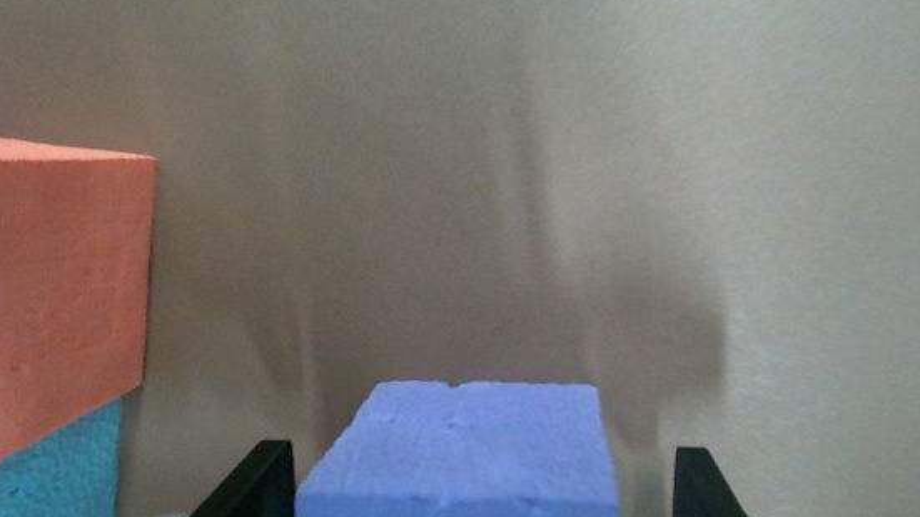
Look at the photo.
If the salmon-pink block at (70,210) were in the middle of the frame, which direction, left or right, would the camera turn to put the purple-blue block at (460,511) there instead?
right
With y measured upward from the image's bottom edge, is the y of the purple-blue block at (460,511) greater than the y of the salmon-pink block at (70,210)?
no
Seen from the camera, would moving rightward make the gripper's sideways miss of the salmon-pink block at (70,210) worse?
yes
